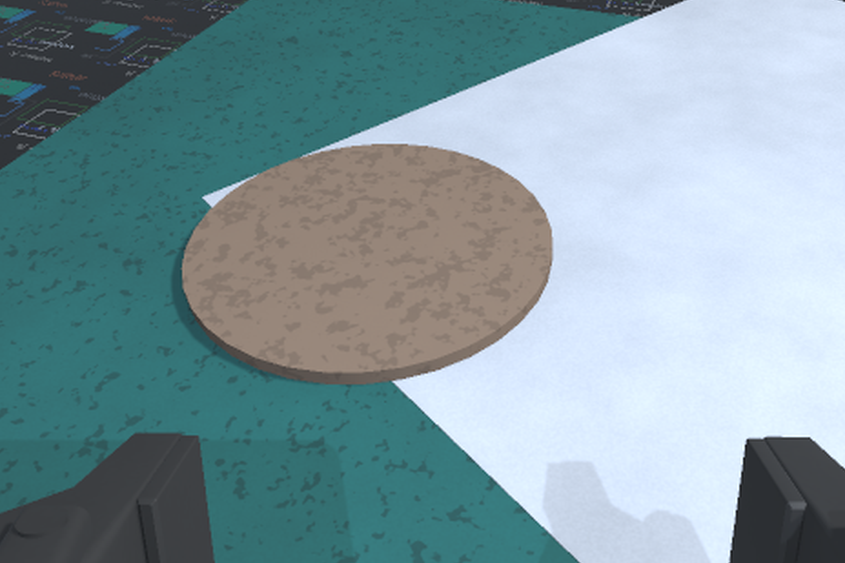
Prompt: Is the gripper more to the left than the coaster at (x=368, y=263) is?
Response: No

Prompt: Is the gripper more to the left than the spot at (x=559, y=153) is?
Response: Yes

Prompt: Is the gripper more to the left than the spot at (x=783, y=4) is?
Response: Yes

